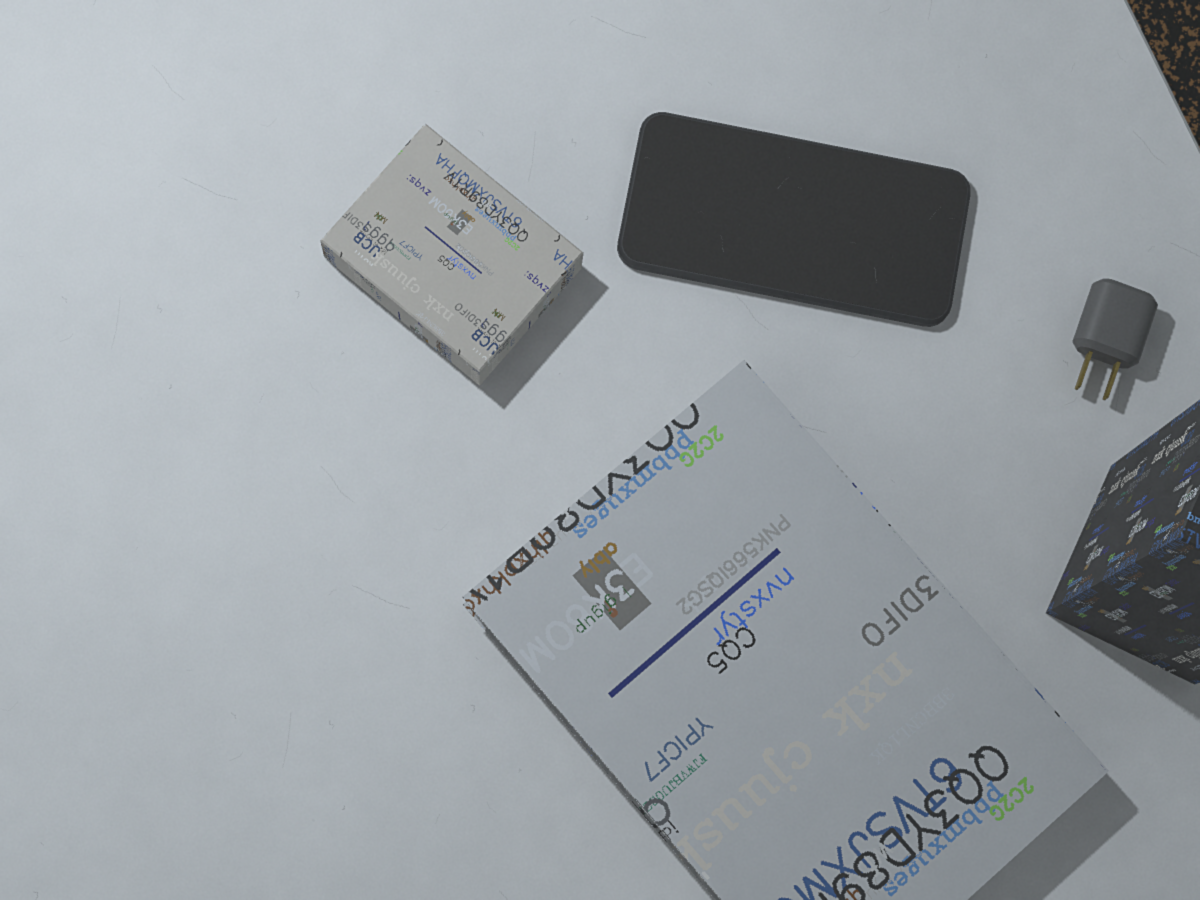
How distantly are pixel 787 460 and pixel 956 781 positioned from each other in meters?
0.149

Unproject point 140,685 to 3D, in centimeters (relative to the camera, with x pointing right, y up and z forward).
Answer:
(-19.1, -9.8, 103.1)

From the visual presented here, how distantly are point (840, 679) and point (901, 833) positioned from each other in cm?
6.7

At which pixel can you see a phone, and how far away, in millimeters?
[794,219], 1074 millimeters

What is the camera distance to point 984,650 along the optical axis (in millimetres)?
1026

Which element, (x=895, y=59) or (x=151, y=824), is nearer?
(x=151, y=824)

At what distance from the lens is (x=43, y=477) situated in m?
1.046

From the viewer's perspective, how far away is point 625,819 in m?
1.030

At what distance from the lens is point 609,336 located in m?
1.069

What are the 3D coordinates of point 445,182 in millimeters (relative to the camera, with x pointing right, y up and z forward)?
(-65, 113, 1050)

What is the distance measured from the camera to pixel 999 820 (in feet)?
3.322

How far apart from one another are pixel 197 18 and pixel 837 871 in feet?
1.507

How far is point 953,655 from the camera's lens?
1025 millimetres

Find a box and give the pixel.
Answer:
(452, 254)

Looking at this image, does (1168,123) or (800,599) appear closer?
(800,599)

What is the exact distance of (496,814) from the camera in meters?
1.028

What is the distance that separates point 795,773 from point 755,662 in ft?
0.158

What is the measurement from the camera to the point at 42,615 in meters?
1.035
